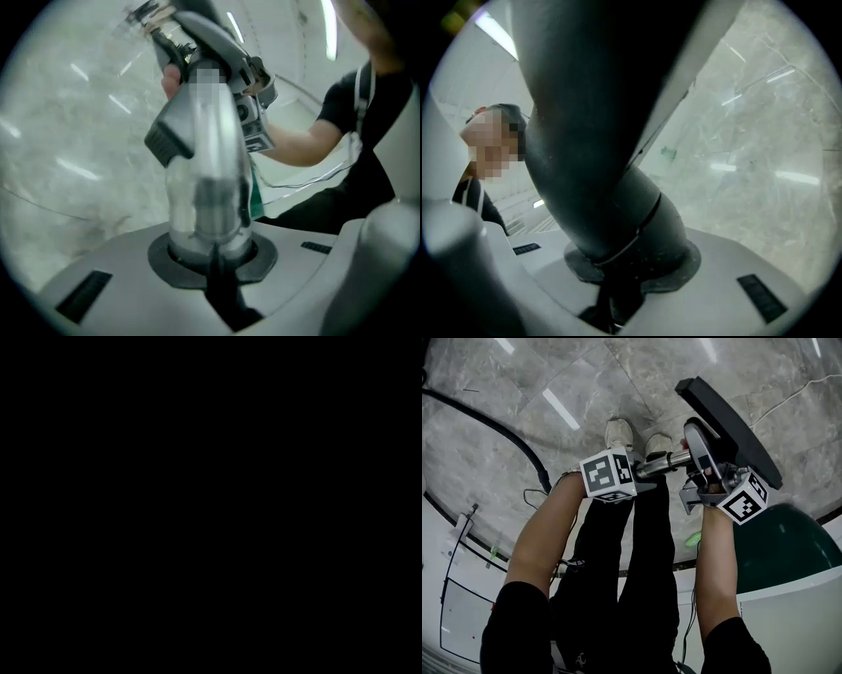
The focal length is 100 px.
Taking depth into account, pixel x=140, y=154 and pixel x=135, y=93 are 0.501 metres apart.
Pixel x=135, y=93 is at a depth of 0.508 metres.
Seen from the camera, of pixel x=152, y=113 and pixel x=136, y=98 the further one is pixel x=152, y=113.
The distance between the lens and pixel x=117, y=151 is 0.323 metres.
Taking pixel x=120, y=155 as the reference, pixel x=140, y=154 is farther away by 0.107 metres.
Pixel x=153, y=162 and pixel x=136, y=98 are 0.487 metres apart.
